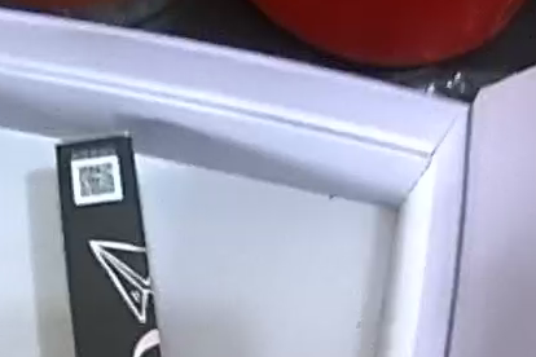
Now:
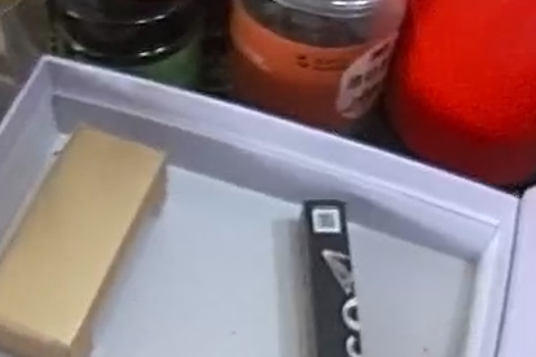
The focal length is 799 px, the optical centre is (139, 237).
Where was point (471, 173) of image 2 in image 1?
[376, 57]
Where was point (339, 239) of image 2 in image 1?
[124, 214]
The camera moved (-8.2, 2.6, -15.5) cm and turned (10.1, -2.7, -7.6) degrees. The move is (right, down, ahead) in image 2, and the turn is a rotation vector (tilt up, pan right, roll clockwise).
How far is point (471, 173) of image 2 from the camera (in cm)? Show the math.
Same point in image 1: (376, 57)
Lens distortion: too large to triangulate
Estimated depth ≈ 36.8 cm
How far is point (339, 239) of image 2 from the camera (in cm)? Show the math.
Same point in image 1: (124, 214)
Lens distortion: small
Without the rotation = (124, 214) rotated by (-10.1, 2.7, 7.6) degrees = (155, 356)
Shift in x = 155 - 339 = -184 px
Pixels from centre = 155 - 139 = 16 px
Depth = (focal length * move right - pixels from centre * move ahead) / shift = (799 * (-8.2) - 16 * (-15.5)) / (-184) = (-6551.8 - (-248)) / (-184) = -6303.8 / (-184) = 34.3 cm
